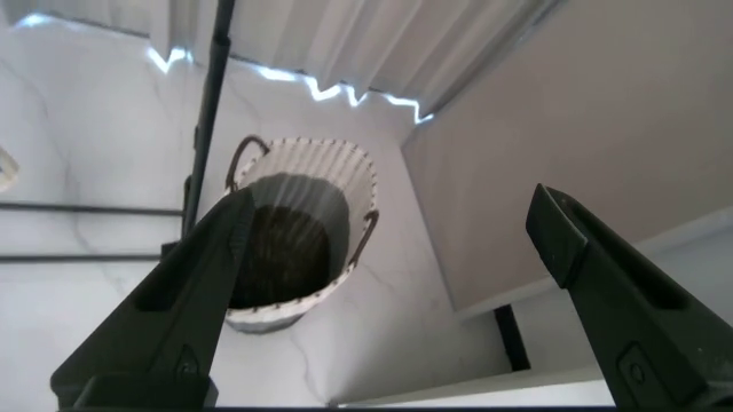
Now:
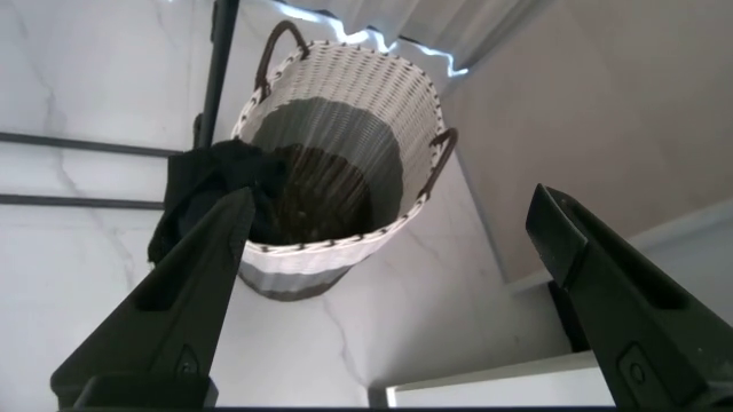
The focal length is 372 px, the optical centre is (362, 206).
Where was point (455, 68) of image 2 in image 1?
[420, 115]
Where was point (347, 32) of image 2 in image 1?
[321, 89]
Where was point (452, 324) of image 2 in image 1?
[403, 348]
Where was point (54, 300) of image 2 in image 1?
[73, 339]
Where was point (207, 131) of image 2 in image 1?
[193, 204]
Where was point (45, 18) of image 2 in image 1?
[62, 100]
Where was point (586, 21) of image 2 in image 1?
[516, 91]
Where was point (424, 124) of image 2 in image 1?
[364, 196]
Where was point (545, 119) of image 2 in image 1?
[485, 172]
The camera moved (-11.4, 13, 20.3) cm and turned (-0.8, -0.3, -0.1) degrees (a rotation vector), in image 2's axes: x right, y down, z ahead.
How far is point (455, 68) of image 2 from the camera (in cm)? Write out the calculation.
Same point in image 1: (420, 115)
Lens distortion: small
With the camera's turn undone = (420, 115) rotated by (0.8, 0.3, 0.1) degrees = (422, 110)
Shift in y = 110 - 68 = 42 px
Pixels from centre = 110 - 206 = -96 px
Depth = (focal length * move down - pixels from centre * move ahead) / shift = (372 * 13 - (-96) * 20.3) / 42 = (4836 - (-1948.8)) / 42 = 6784.8 / 42 = 161.5 cm
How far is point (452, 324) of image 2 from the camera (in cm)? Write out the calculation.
Same point in image 1: (403, 348)
Lens distortion: small
With the camera's turn undone = (403, 348) rotated by (0.8, 0.3, 0.1) degrees = (405, 342)
Shift in x = 405 - 452 = -47 px
Pixels from centre = 405 - 362 = 43 px
Depth = (focal length * move right - pixels from centre * move ahead) / shift = (372 * (-11.4) - 43 * 20.3) / (-47) = (-4240.8 - 872.9) / (-47) = -5113.7 / (-47) = 108.8 cm
